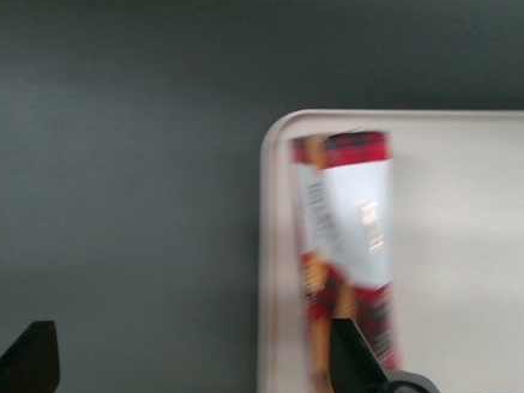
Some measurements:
Is the box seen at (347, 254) rightward of where the gripper currently is? (yes/no)
Answer:
yes
Teleop check — nudging the hand 9 centimeters forward, would it still be short of the tray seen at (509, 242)? (yes/no)
Answer:
yes
left or right to line up w/ the tray?
Answer:
right
